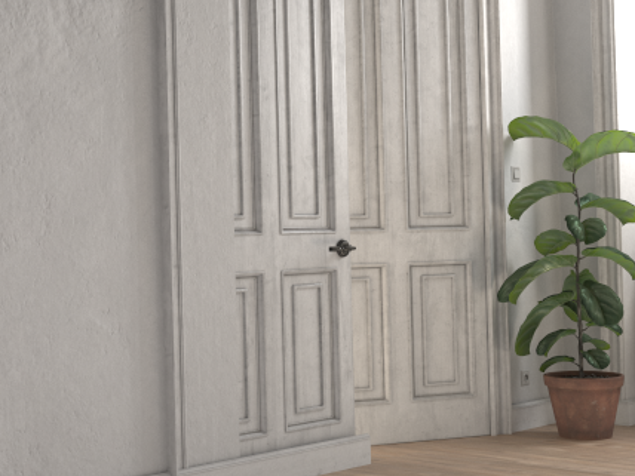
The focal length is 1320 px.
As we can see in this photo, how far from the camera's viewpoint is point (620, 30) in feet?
23.7

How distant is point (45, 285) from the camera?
471 cm

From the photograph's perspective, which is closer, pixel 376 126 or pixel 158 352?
pixel 158 352

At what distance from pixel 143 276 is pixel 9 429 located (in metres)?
0.83

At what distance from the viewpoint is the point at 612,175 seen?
7.21m

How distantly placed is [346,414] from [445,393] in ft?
3.02

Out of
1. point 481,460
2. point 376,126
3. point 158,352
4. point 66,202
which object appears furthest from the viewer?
point 376,126

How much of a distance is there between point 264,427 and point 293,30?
1743mm

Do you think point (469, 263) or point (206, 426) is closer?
point (206, 426)

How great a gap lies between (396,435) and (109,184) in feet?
7.82

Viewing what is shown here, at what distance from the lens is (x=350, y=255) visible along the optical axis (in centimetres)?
654

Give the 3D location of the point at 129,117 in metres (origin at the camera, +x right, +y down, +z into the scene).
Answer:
(-0.72, -0.46, 5.03)

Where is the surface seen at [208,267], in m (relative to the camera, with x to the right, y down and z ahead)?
(-0.44, 0.12, 5.34)

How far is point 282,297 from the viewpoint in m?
5.71

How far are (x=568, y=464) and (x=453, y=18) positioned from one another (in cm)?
233

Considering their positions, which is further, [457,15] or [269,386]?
[457,15]

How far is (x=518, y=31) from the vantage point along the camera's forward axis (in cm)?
715

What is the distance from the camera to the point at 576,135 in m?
7.35

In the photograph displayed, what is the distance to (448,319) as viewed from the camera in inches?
268

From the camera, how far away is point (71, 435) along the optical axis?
4792 mm

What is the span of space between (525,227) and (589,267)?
1.46 ft

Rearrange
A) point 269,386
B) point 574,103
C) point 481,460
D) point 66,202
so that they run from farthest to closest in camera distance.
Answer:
point 574,103, point 481,460, point 269,386, point 66,202

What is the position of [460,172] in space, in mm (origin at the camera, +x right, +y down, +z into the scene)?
(728, -337, 6851)
